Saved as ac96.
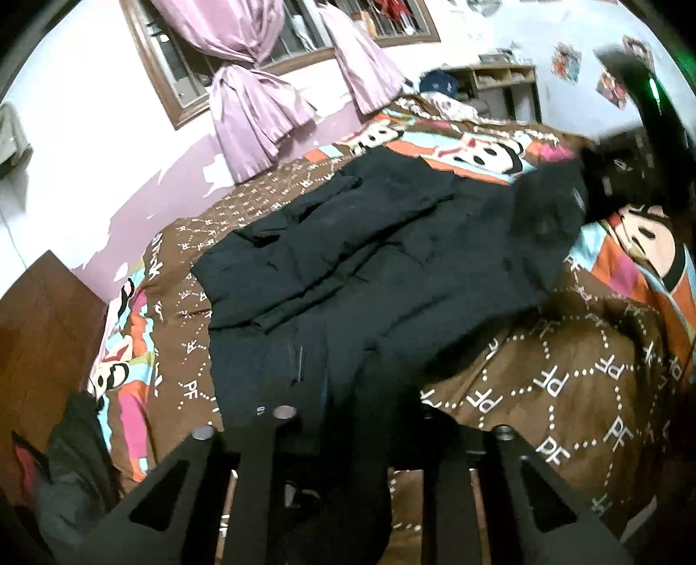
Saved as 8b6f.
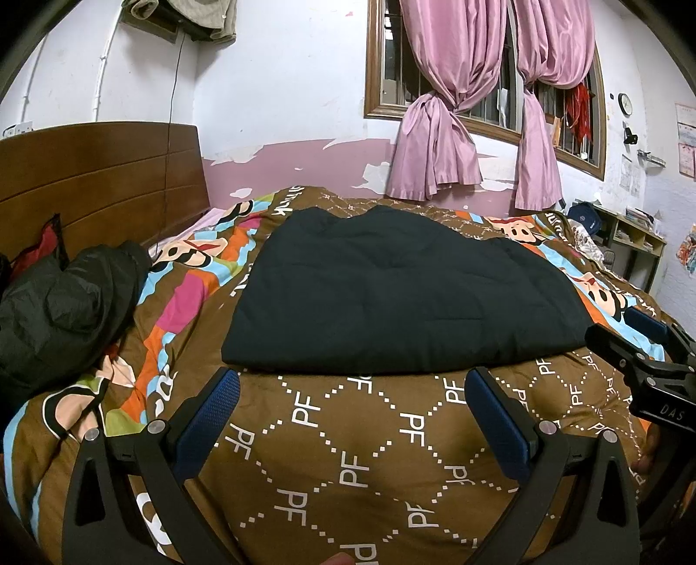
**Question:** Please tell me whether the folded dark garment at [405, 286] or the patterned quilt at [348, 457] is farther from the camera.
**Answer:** The folded dark garment.

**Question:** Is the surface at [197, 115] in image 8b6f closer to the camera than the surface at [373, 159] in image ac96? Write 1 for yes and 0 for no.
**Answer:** 0

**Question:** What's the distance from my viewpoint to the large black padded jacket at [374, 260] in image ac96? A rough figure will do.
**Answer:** 14 inches.

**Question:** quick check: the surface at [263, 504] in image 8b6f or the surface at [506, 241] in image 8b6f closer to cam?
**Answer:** The surface at [263, 504] in image 8b6f.

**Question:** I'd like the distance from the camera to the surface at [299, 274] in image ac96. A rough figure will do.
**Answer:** 15 inches.

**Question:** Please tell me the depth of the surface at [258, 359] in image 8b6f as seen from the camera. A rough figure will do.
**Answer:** 9 inches.

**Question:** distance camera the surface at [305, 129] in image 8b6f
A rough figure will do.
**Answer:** 45 inches.

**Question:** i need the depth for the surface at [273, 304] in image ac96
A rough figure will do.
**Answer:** 14 inches.

